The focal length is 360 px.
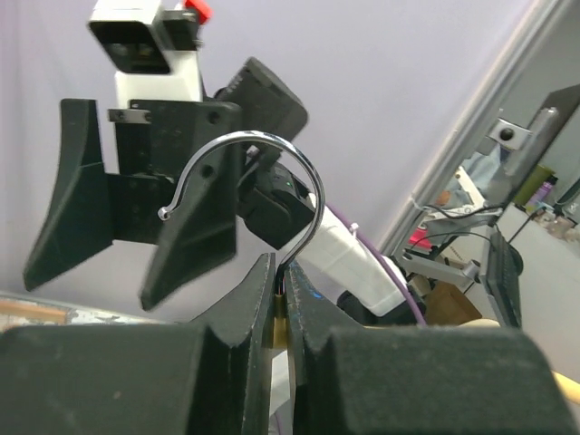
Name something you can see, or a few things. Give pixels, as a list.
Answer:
- silver hook (249, 133)

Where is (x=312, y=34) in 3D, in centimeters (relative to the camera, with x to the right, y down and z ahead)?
(4.5, -28.5, 54.1)

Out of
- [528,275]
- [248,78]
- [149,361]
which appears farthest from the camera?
[528,275]

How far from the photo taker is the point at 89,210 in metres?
0.226

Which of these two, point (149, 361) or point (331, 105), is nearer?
point (149, 361)

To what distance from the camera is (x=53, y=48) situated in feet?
1.671

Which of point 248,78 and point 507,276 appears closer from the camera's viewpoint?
point 248,78

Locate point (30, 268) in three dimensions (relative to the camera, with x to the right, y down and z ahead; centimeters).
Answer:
(-13.4, 2.5, 18.6)

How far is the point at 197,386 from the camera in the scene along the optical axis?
38 mm

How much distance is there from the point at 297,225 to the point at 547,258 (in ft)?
7.919

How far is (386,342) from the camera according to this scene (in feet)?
0.108

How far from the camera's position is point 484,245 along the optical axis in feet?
2.476

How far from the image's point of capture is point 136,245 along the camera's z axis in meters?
0.716

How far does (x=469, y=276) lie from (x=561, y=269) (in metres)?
1.733

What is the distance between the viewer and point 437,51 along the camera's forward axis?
0.585 m

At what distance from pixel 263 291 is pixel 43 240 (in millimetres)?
156

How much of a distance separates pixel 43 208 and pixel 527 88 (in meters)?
3.358

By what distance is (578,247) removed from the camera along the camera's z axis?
6.737 ft
